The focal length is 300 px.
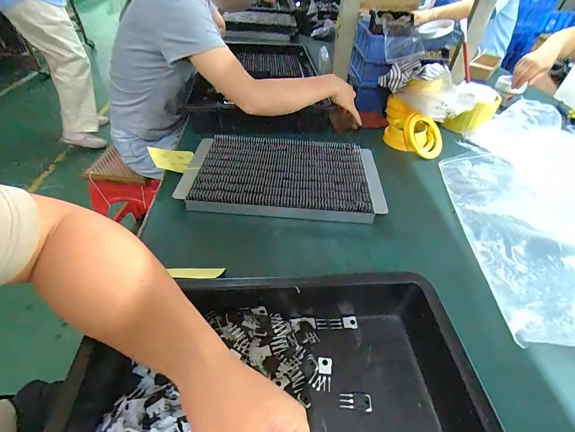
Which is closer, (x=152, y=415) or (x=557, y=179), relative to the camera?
(x=152, y=415)

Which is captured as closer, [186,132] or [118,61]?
[118,61]

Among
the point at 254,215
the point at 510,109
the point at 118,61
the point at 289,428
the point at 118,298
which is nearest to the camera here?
the point at 289,428

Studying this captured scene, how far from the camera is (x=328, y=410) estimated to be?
311 millimetres

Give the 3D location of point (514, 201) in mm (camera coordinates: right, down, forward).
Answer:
(443, -29, 576)

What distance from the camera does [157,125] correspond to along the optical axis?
90.2 cm

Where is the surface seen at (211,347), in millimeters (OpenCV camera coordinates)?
(-60, 104, 232)

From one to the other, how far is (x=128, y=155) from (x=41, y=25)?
1.409 metres

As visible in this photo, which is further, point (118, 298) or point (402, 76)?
point (402, 76)

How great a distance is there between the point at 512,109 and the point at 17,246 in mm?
1070

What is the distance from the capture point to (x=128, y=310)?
0.252 m

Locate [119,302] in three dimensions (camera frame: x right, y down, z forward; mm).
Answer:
(-143, 74, 253)

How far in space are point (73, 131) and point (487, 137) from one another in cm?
211.6

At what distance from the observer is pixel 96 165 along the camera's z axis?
98.4 cm

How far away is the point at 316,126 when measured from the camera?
32.08 inches

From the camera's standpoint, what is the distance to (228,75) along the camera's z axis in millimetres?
665

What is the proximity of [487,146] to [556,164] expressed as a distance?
148 millimetres

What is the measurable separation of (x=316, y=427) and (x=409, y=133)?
2.121ft

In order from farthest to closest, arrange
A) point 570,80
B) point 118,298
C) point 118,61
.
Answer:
point 570,80 > point 118,61 > point 118,298

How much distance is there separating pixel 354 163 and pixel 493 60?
1.177 m

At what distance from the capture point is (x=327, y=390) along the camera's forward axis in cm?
32.3

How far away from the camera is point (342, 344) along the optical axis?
35.8 centimetres

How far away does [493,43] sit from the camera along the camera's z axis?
1.717 meters
